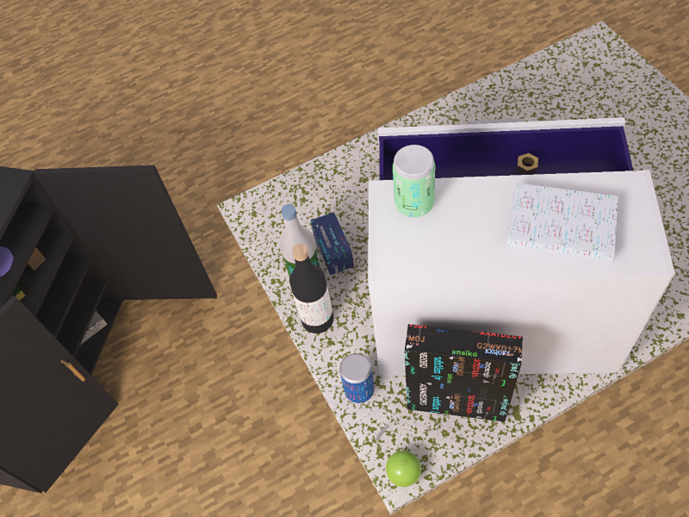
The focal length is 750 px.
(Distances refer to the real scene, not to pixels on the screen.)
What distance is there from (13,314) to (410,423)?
38.92 inches

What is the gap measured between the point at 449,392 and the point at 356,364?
0.196 meters

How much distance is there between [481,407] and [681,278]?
58.8 cm

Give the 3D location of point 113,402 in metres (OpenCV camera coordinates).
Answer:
(-0.732, 0.456, 2.361)

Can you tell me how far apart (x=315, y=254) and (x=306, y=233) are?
78 millimetres

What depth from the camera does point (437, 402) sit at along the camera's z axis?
154.0cm

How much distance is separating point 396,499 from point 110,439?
1181mm

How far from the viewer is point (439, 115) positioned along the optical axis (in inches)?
79.87

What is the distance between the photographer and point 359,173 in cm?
194.9

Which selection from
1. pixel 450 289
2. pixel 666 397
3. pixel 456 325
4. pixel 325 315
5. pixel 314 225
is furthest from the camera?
pixel 666 397

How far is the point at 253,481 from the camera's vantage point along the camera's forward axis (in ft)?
7.312

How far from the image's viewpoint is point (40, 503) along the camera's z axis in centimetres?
225.0

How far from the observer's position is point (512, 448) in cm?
221.2

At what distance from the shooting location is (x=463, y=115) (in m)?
2.023

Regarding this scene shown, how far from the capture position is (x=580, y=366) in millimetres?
1583

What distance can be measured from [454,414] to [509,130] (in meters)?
0.598

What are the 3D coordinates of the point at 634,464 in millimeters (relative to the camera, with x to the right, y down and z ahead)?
(838, 594, 2158)

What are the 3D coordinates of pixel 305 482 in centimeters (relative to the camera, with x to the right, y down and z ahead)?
(-11.6, 66.3, 221.4)

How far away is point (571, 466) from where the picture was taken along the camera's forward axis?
2.170 meters

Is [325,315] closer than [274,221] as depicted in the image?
Yes

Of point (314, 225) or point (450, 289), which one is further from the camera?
point (314, 225)

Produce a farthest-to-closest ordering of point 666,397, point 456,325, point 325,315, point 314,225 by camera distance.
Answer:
point 666,397 > point 314,225 > point 325,315 > point 456,325
